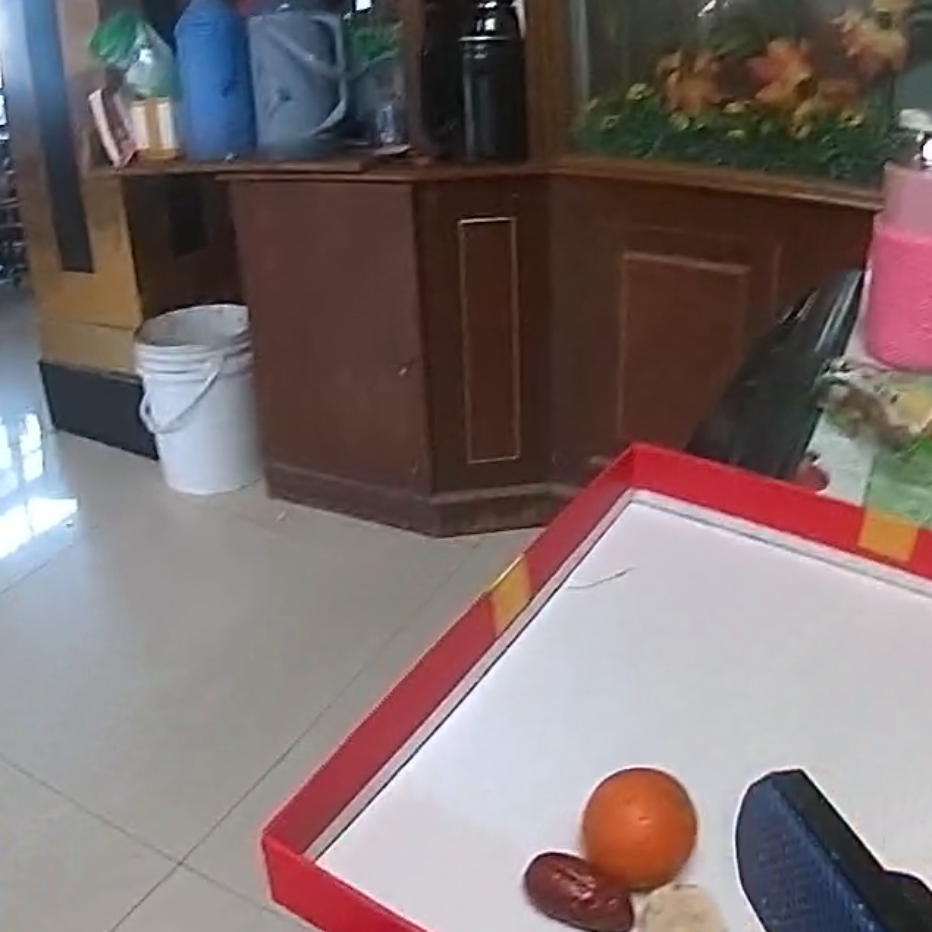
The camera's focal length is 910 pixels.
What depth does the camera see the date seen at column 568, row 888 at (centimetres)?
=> 21.8 centimetres.
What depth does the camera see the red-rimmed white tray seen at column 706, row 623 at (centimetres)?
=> 32.8 centimetres.
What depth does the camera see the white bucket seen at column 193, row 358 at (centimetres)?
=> 191.6 centimetres.
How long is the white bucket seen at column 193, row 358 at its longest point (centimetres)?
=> 43.1 centimetres.
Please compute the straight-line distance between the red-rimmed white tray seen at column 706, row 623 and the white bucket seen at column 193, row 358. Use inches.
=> 67.1 inches.
